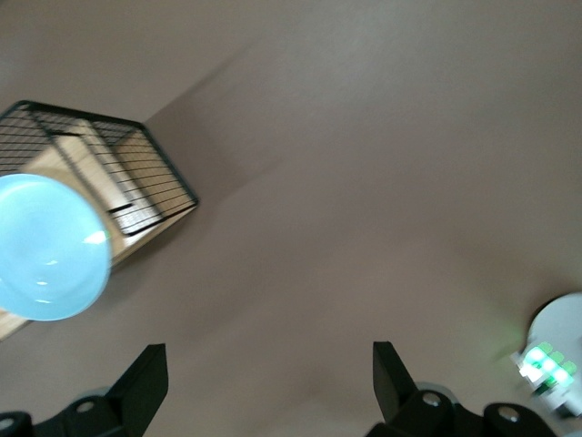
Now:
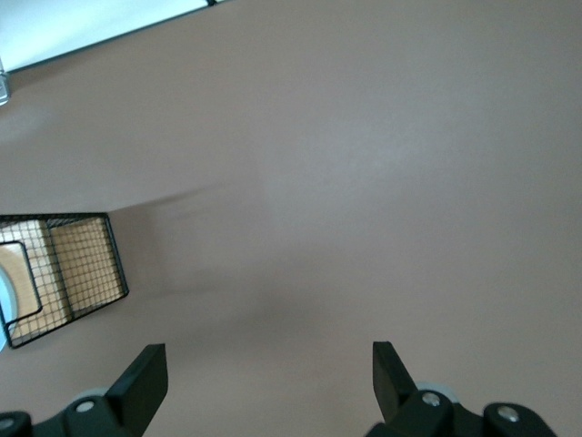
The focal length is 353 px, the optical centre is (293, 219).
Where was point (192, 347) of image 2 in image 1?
[286, 231]
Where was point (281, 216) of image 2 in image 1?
[333, 51]
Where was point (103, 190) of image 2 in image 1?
[129, 101]
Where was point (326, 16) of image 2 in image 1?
out of view
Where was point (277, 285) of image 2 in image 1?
[354, 130]
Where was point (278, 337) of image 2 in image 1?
[373, 185]
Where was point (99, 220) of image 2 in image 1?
[139, 133]
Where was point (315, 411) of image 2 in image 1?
[434, 248]
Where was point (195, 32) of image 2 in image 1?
out of view
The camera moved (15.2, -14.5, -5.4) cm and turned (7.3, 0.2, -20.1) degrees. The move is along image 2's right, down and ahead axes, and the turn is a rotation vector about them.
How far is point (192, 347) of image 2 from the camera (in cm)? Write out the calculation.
In image 1: (286, 231)
Lens distortion: small
Without the rotation = (286, 231) rotated by (-7.3, -0.2, 20.1) degrees = (273, 272)
Parallax in x = 273 - 192 = 81 px
Pixels from centre = 273 - 293 = -20 px
Depth = (focal length * move right - pixels from centre * move ahead) / parallax = (353 * 15.2 - (-20) * (-5.4)) / 81 = (5365.6 - 108) / 81 = 5257.6 / 81 = 64.9 cm
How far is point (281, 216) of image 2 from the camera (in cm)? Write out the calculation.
In image 1: (333, 51)
Lens distortion: small
Without the rotation = (333, 51) rotated by (-7.3, -0.2, 20.1) degrees = (375, 125)
Parallax in x = 375 - 281 = 94 px
Pixels from centre = 375 - 293 = 82 px
Depth = (focal length * move right - pixels from centre * move ahead) / parallax = (353 * 15.2 - 82 * (-5.4)) / 94 = (5365.6 - (-442.8)) / 94 = 5808.4 / 94 = 61.8 cm
